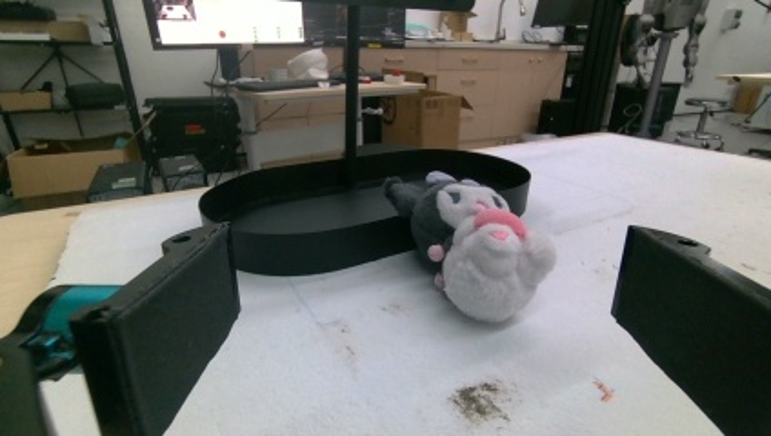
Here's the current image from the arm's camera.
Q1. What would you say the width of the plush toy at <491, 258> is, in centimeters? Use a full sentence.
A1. The width across the plush toy at <491, 258> works out to 6.7 cm.

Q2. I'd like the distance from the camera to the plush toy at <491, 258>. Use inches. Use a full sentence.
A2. The distance from the camera to the plush toy at <491, 258> is 7.3 in.

